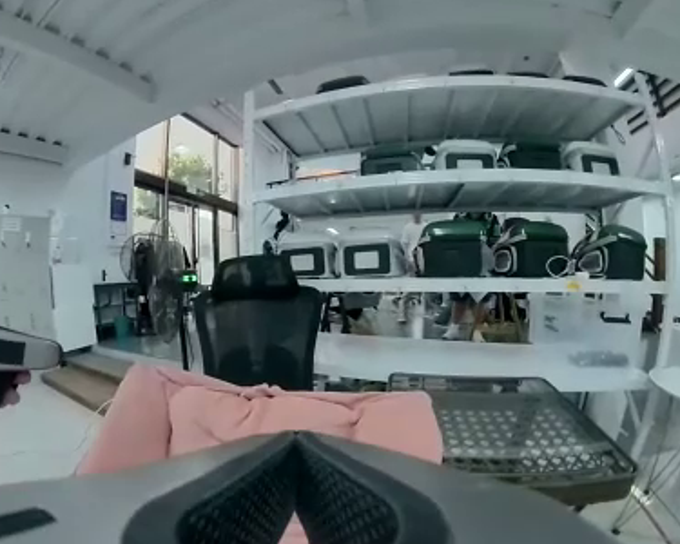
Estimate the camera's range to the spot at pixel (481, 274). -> 117.6 centimeters from the camera.
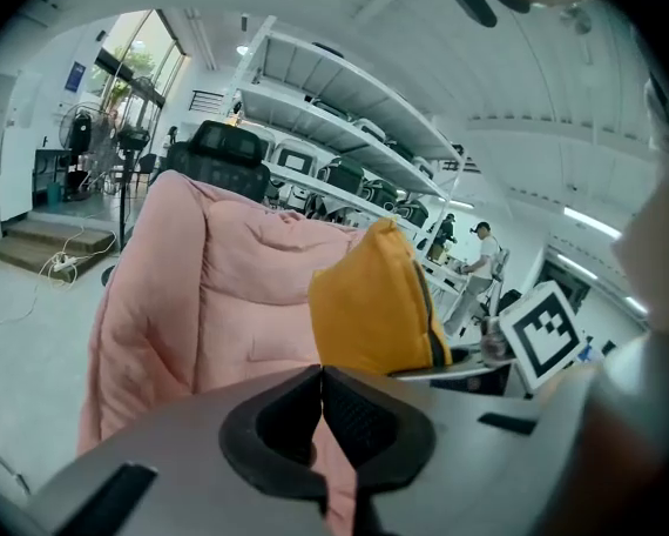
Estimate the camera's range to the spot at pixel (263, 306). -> 41.2 centimeters from the camera.
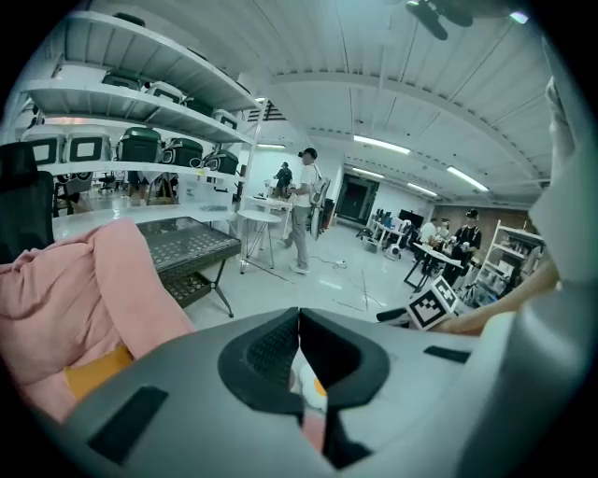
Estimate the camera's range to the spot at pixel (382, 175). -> 458.6 centimeters from the camera.
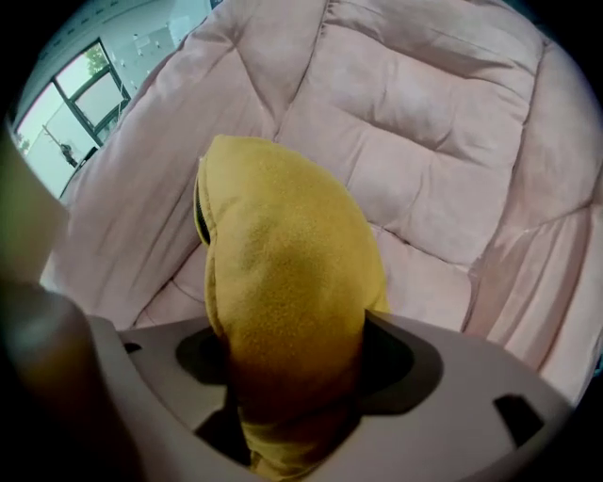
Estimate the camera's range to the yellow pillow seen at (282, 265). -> 5.8 centimeters from the camera.
